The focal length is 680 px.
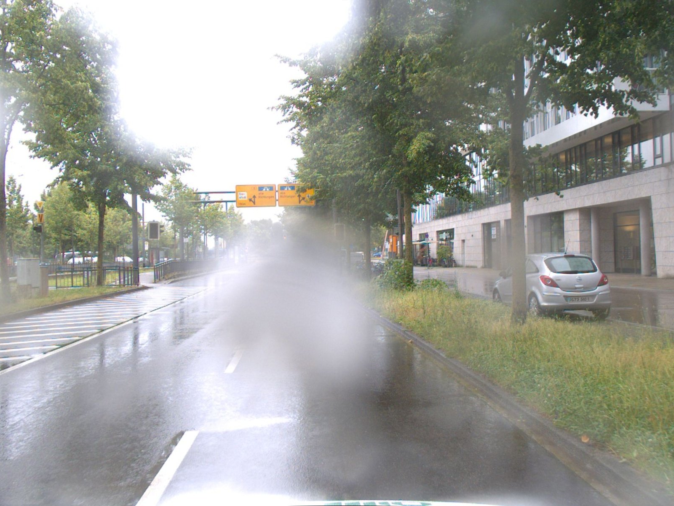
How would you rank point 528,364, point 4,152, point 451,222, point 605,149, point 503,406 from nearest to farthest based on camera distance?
point 503,406 → point 528,364 → point 4,152 → point 605,149 → point 451,222

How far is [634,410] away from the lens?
17.3 ft

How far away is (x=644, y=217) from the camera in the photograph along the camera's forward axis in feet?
110

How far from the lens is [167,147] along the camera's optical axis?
92.1ft

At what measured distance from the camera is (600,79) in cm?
1108

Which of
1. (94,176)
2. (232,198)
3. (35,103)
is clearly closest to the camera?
(35,103)

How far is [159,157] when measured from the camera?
92.3ft

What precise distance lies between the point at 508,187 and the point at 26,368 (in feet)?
26.4

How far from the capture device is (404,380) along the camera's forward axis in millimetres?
8317

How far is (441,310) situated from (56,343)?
7.48 m

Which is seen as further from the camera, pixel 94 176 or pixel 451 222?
pixel 451 222

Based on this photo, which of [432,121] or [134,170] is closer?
[432,121]

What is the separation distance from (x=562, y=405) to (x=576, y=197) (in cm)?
3539

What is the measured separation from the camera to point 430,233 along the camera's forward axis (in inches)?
3084

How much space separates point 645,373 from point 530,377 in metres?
1.34

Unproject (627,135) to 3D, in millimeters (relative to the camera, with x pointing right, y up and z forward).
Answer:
(15379, 5929, 35939)

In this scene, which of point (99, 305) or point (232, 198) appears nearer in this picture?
point (99, 305)

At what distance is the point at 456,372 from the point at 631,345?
2281 millimetres

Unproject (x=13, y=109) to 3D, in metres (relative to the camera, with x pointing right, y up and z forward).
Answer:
(-9.69, 4.11, 20.43)

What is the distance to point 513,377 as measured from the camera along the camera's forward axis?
7.35 metres

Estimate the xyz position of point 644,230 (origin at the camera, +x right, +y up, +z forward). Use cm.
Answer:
(1514, 108, 3338)

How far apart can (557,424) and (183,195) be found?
153 ft

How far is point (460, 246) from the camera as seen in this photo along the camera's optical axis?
6552cm
